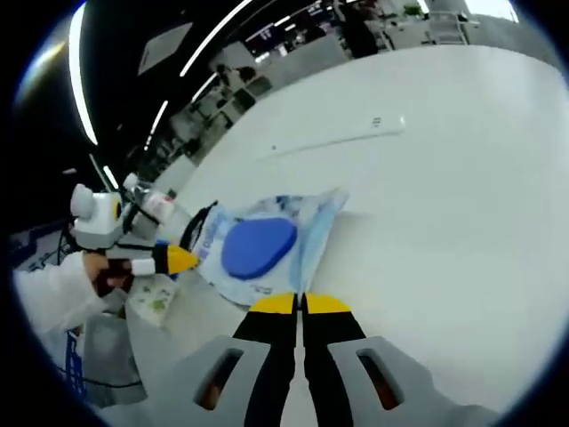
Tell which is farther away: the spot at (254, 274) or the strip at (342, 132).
Seen from the camera, of the spot at (254, 274) and the strip at (342, 132) the further one is the strip at (342, 132).
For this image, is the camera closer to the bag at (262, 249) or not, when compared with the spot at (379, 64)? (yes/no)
Yes
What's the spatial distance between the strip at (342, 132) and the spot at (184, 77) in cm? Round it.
The 3D distance between the strip at (342, 132) and the spot at (184, 77) comes to 489 cm.
